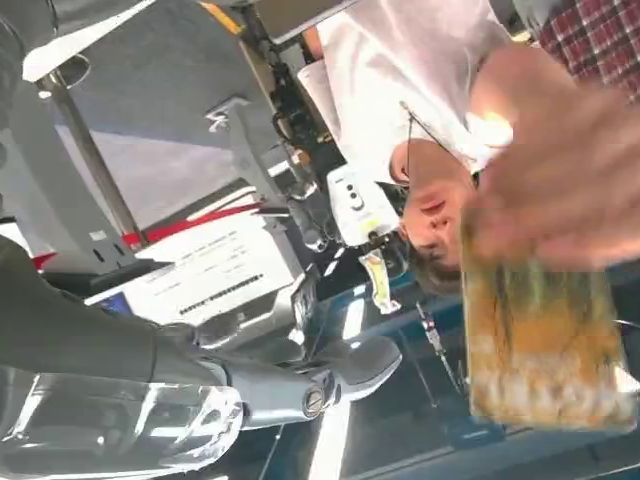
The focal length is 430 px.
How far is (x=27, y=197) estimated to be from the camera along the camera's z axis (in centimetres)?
123.1

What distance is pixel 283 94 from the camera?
2173 millimetres

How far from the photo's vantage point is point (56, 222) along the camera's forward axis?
122.1 cm

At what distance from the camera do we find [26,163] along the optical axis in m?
1.210

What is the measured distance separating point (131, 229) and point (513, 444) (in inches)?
82.96

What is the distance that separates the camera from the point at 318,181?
207.3cm

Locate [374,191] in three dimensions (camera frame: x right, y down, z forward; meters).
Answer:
(0.246, -0.223, 2.012)

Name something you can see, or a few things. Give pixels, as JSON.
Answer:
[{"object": "card", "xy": [543, 340]}]

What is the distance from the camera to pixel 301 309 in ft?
18.218

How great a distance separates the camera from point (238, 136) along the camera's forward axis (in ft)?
12.259

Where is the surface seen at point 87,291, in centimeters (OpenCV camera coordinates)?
(-67.0, 14.8, 119.9)

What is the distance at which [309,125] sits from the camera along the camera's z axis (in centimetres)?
210.0
